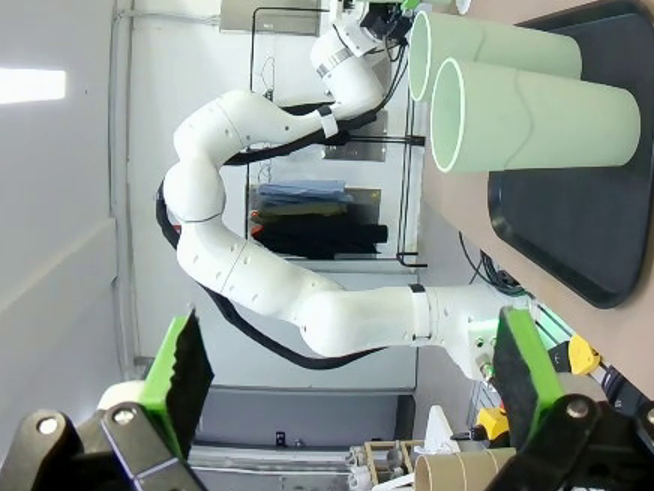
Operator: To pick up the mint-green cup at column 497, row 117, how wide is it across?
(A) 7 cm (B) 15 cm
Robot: (A)
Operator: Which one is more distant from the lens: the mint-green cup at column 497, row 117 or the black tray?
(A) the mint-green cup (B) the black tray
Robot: (B)
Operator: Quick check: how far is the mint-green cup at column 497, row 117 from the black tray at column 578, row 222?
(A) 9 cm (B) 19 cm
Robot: (B)
